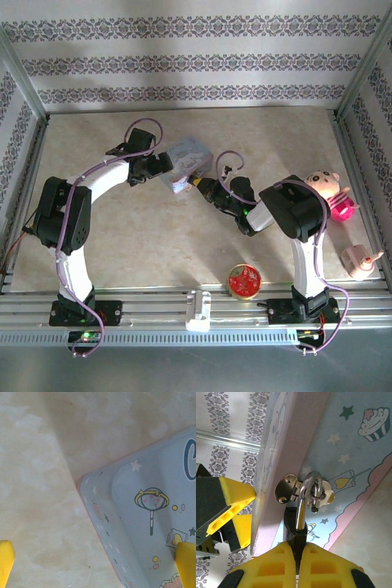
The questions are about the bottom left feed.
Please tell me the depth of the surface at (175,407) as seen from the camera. The surface at (175,407) sits about 185 mm away.
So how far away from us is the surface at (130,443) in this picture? Roughly 166 mm.
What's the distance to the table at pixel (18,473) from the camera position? It's 129 mm away.
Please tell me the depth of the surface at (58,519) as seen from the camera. Maybe 142 mm.
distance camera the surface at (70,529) 146 mm, roughly.
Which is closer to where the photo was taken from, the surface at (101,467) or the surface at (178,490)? I'd say the surface at (178,490).
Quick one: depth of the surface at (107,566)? Maybe 161 mm.
